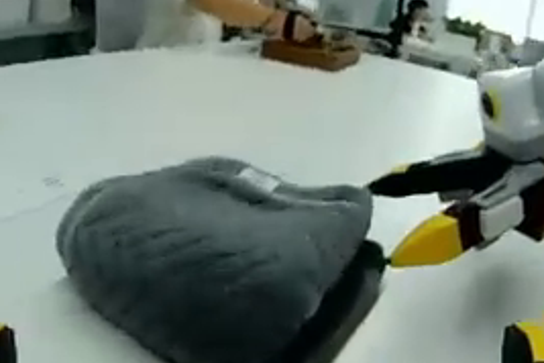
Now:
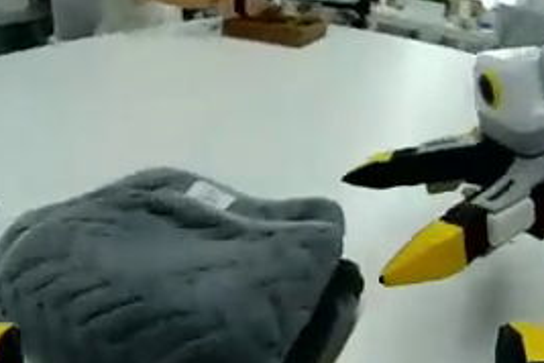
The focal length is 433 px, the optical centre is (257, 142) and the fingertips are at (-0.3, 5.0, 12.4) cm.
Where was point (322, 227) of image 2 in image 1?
[351, 207]
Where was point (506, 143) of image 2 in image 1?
[505, 153]
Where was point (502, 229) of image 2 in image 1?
[493, 223]
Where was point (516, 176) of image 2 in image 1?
[510, 179]
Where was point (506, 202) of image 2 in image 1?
[497, 200]
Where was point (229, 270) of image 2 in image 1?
[275, 233]
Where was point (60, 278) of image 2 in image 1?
[136, 224]
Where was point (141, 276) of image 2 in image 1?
[204, 229]
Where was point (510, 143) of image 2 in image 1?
[508, 152]
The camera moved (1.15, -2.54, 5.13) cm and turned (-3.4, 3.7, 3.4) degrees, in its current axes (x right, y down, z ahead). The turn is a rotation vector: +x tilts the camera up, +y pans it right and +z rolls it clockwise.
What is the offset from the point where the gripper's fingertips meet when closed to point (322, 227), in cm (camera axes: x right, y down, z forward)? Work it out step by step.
In image 1: (351, 207)
Lens distortion: small
Without the rotation = (351, 207) rotated by (3.4, -3.7, -3.4) degrees = (324, 176)
Shift in y = 176 - 227 = -51 px
Pixels from centre = 176 - 142 = 34 px
Depth = (focal length · move down - pixels from centre · move ahead) / shift = (433 · (-2.54) - 34 · 5.13) / (-51) = (-1099.82 - 174.42) / (-51) = -1274.24 / (-51) = 25.0 cm
Right of the camera = (x - centre x) · depth / focal length = (322 - 257) · 25.0 / 433 = 3.8 cm
Down from the camera = (y - centre y) · depth / focal length = (227 - 142) · 25.0 / 433 = 4.9 cm
From the fingertips = (right, down, depth) - fingertips = (3.8, 4.9, 25.0) - (-0.3, 5.0, 12.4) = (4.1, -0.1, 12.6) cm
Would the fingertips close on that exact spot? no
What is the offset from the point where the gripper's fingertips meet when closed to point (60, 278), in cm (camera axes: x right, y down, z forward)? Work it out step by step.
In image 1: (136, 224)
Lens distortion: too large to triangulate
Depth ≈ 18.2 cm
Right of the camera ≈ -9.3 cm
Down from the camera ≈ 6.4 cm
From the fingertips = (right, down, depth) - fingertips = (-9.3, 6.4, 18.2) - (-0.3, 5.0, 12.4) = (-9.0, 1.4, 5.8) cm
Would the fingertips close on that exact spot? no
